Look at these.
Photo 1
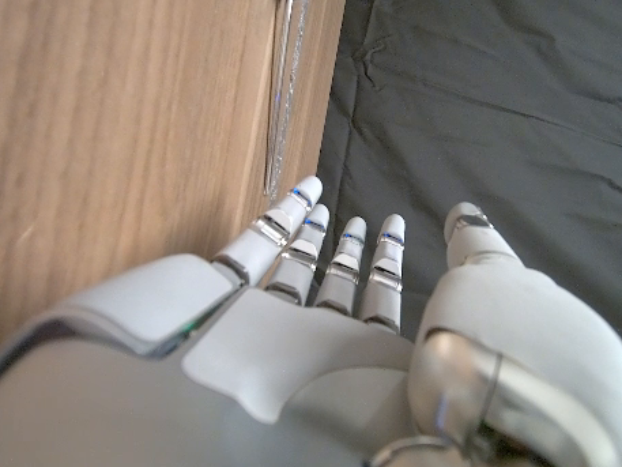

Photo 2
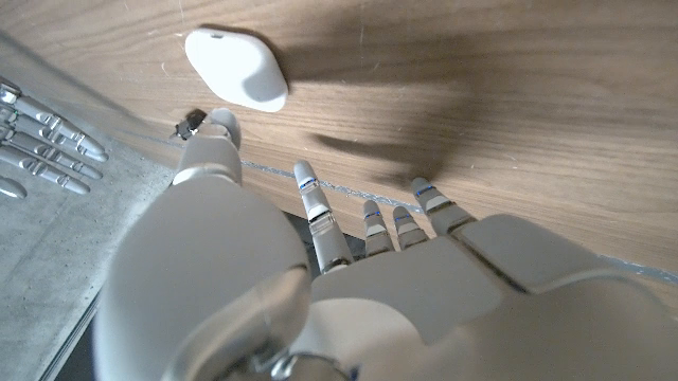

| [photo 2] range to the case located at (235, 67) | 144 mm |
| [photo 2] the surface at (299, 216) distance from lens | 616 mm |
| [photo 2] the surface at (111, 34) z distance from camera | 194 mm |
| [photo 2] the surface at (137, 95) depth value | 303 mm |
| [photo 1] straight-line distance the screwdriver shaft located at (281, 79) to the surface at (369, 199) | 331 mm |
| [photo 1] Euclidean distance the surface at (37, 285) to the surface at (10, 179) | 29 mm |
